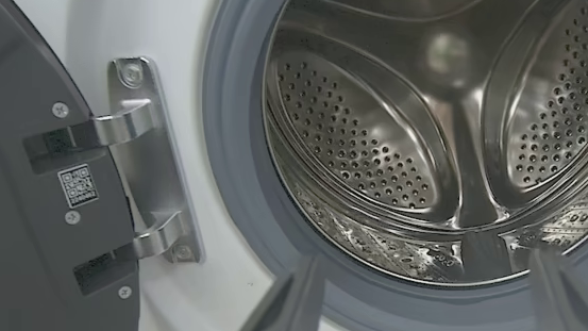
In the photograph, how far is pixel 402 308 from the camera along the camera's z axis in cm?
41.1

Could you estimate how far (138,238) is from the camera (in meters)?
0.36

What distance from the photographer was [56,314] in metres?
0.32

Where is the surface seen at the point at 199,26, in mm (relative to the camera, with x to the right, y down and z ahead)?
(-53, -82, 350)

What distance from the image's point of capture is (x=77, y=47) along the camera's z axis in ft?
1.16

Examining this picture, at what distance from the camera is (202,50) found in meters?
0.36

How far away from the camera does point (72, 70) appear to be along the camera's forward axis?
1.174 ft

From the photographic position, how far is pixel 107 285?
1.133 ft

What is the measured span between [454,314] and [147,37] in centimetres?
29.2

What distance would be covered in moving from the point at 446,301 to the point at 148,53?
290mm

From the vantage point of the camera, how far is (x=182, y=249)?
0.41 metres

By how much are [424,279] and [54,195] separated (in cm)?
28.3

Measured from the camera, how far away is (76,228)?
328 millimetres

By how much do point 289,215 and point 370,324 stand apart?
0.10 metres

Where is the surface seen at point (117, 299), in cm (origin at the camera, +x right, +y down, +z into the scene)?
(-10.6, 8.3, 35.0)

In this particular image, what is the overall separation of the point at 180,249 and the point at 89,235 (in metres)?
0.08

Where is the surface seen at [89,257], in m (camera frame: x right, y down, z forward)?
(-0.114, 0.054, 0.335)
